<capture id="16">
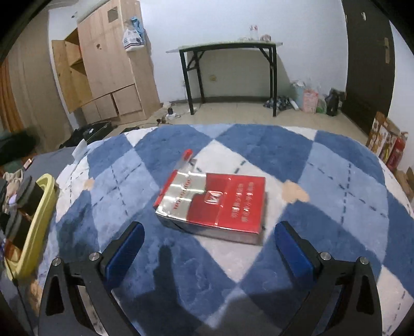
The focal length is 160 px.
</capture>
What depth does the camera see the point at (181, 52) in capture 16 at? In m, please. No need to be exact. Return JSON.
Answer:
{"value_m": 1.2}
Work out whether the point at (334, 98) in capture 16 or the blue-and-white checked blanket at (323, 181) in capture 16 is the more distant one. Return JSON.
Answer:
{"value": "point at (334, 98) in capture 16"}
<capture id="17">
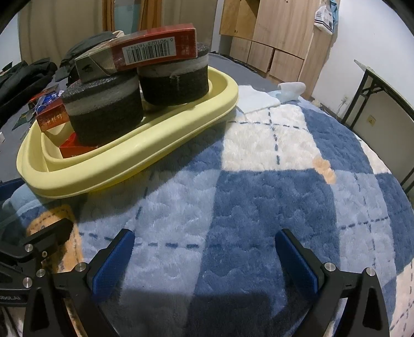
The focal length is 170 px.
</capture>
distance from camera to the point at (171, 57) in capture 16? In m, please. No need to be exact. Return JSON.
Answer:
{"value_m": 1.6}
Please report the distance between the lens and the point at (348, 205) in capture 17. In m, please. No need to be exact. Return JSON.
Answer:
{"value_m": 0.1}
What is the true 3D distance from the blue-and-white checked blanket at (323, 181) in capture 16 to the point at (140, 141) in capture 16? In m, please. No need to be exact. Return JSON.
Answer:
{"value_m": 0.3}
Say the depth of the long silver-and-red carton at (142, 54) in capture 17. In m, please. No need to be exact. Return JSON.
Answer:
{"value_m": 0.1}
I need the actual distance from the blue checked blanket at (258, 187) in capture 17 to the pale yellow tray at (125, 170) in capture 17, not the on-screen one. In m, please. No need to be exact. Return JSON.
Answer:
{"value_m": 0.1}
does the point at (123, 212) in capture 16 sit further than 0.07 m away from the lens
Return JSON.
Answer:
{"value": true}
